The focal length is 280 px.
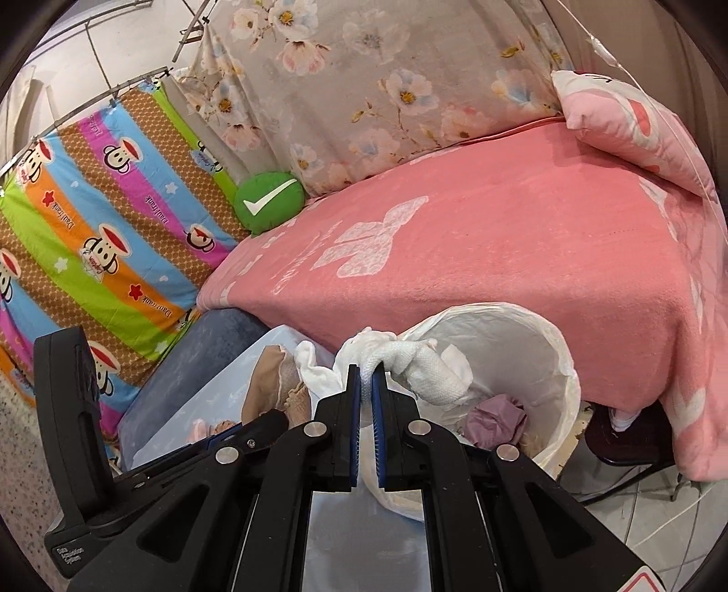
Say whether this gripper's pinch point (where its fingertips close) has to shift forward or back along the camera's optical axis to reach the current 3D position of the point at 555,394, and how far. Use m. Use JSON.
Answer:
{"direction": "forward", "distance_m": 0.121}

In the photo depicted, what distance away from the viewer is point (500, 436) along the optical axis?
0.353 metres

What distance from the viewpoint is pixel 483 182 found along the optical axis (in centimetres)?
51.2

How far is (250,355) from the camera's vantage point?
0.582m

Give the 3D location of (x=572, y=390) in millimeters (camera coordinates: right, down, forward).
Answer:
(183, 75, 193)

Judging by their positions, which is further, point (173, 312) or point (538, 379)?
point (173, 312)

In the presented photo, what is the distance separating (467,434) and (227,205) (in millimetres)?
1380

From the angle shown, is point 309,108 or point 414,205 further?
point 309,108

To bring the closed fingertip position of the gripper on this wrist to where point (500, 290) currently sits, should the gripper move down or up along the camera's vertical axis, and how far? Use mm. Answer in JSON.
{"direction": "up", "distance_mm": 55}

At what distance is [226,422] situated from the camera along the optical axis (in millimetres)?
418

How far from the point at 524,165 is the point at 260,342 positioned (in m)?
0.705

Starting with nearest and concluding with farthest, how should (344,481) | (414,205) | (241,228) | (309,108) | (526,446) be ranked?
(344,481), (526,446), (414,205), (309,108), (241,228)

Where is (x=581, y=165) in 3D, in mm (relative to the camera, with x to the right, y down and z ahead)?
(410, -268, 369)

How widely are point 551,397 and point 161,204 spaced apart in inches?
55.11

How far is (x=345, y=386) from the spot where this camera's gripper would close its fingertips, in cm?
1.1

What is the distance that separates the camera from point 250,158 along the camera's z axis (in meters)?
1.179

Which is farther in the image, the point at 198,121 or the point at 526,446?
the point at 198,121

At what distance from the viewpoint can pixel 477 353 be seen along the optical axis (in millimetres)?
377

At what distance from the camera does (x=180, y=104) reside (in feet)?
2.907

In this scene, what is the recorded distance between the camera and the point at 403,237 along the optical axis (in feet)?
1.696

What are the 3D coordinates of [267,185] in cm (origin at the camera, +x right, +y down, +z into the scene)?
(-48.1, -59.0, 123.1)

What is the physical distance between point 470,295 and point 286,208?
3.718 ft

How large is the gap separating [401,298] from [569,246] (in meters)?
0.252

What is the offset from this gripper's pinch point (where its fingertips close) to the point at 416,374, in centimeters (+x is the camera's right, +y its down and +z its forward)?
(2.3, -0.4, 0.1)

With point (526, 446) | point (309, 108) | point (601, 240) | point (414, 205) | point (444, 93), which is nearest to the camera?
point (601, 240)

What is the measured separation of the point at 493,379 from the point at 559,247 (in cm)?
21.9

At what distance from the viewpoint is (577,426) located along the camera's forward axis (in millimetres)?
347
